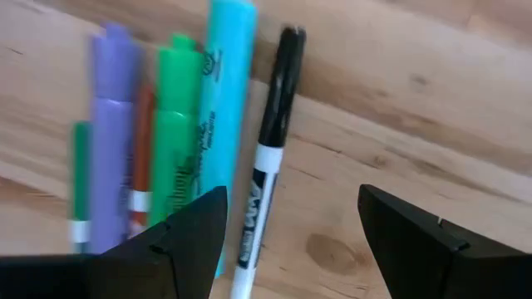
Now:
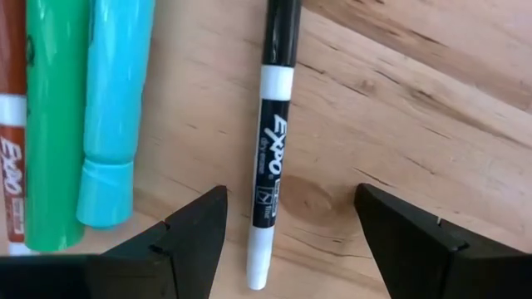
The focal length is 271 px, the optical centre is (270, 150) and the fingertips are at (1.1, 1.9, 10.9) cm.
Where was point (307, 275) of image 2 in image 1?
out of view
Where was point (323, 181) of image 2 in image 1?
[347, 239]
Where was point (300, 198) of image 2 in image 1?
[327, 252]
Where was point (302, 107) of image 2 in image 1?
[324, 179]
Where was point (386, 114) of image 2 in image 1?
[396, 182]
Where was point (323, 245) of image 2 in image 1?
[349, 291]
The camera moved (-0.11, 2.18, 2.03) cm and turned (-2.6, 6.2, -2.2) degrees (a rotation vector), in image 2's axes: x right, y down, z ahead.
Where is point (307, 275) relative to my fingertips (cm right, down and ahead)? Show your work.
In image 1: out of view, so can't triangulate
Estimated depth ~ 11.1 cm
Right of the camera = (x - centre x) * depth / focal length = (307 - 270) * 11.1 / 271 = 1.5 cm
Down from the camera = (y - centre y) * depth / focal length = (275 - 150) * 11.1 / 271 = 5.1 cm
From the fingertips = (right, down, depth) - fingertips = (1.5, 5.1, 11.1) - (1.1, 1.9, 10.9) = (0.4, 3.2, 0.2) cm
If I closed now, would that point be between the fingertips? no
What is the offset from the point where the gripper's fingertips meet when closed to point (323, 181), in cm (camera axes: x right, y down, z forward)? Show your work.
In image 1: (347, 239)
Lens distortion: small
Without the rotation = (347, 239) rotated by (2.6, -6.2, 2.2) degrees = (312, 226)
Parallax in y = 226 - 181 = 45 px
Pixels from centre = 226 - 150 = 76 px
Depth = (focal length * move down - pixels from centre * move ahead) / parallax = (271 * 2.18 - 76 * 2.03) / 45 = (590.78 - 154.28) / 45 = 436.5 / 45 = 9.7 cm
Right of the camera = (x - centre x) * depth / focal length = (323 - 270) * 9.7 / 271 = 1.9 cm
Down from the camera = (y - centre y) * depth / focal length = (181 - 150) * 9.7 / 271 = 1.1 cm
From the fingertips = (right, down, depth) - fingertips = (1.9, 1.1, 9.7) - (1.1, 1.9, 10.9) = (0.8, -0.8, -1.2) cm
If I closed now, would that point be between the fingertips? maybe
